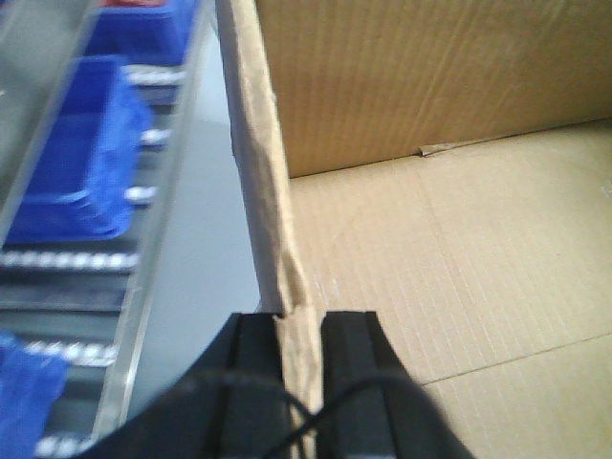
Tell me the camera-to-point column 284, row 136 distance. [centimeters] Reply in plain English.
That's 29.1 centimeters.
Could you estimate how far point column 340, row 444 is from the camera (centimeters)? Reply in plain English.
It's 7.0 centimeters away.
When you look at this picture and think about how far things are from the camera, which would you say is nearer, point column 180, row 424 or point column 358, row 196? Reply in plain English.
Point column 180, row 424 is closer.
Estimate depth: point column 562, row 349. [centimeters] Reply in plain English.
28.7 centimeters.
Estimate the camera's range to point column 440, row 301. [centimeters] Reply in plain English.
29.8 centimeters.
